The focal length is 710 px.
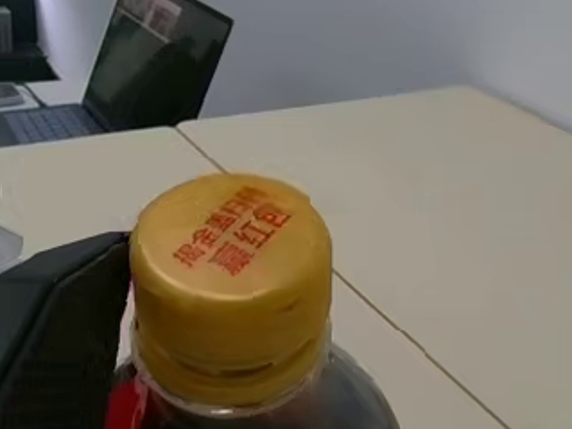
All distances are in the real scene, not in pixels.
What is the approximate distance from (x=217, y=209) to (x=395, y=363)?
0.302 m

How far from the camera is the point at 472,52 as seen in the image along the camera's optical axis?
767 millimetres

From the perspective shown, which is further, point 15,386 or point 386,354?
point 386,354

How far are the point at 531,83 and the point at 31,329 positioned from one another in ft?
2.377

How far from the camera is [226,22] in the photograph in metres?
0.763

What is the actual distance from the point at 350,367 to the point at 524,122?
25.64 inches

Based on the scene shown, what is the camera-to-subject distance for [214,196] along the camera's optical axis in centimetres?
9.6

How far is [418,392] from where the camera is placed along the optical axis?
0.360 meters

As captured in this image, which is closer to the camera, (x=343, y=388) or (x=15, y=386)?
(x=15, y=386)

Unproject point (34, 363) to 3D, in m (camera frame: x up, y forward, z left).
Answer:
(-0.014, 0.069, 0.024)

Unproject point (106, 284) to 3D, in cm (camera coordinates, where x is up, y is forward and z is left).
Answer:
(-0.8, 8.2, 2.1)

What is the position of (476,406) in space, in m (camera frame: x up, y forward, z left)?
(-0.096, 0.355, -0.096)

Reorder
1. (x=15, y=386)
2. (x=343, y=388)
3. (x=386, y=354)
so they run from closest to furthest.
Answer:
(x=15, y=386) → (x=343, y=388) → (x=386, y=354)

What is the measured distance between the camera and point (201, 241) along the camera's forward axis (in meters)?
0.088

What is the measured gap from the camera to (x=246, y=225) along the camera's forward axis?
0.091 m

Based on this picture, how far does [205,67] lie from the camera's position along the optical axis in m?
0.793

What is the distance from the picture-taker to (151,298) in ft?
0.277

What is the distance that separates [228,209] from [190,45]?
0.753 metres

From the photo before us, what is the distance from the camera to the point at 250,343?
83 millimetres

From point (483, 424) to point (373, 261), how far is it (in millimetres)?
141

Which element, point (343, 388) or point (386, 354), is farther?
point (386, 354)

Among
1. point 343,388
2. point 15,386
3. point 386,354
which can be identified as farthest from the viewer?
point 386,354
